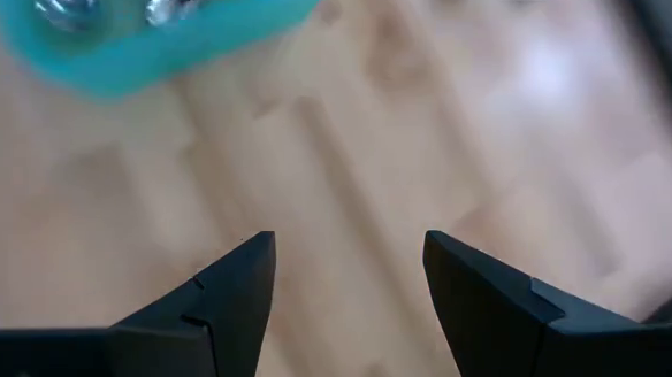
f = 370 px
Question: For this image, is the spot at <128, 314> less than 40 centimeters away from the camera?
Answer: yep

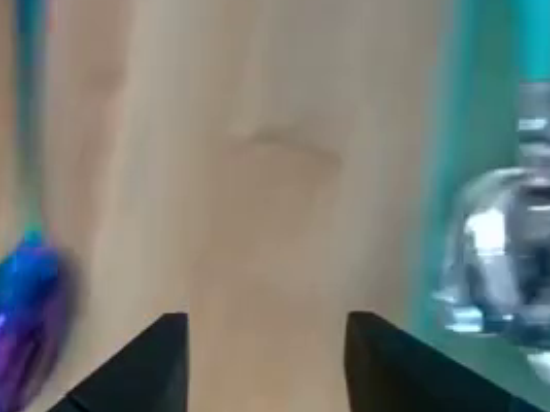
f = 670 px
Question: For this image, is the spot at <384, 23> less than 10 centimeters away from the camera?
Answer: nope

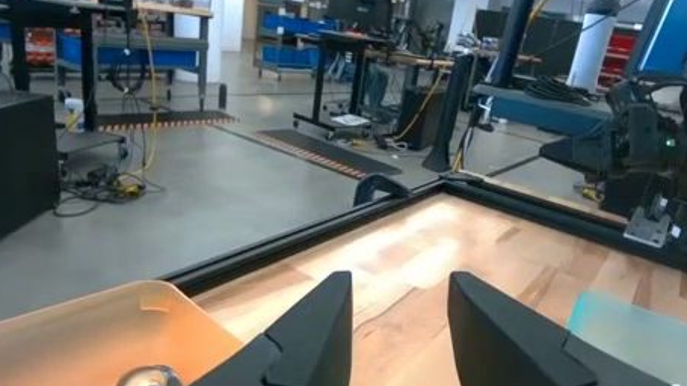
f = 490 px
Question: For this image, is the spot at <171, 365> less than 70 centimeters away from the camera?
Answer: yep

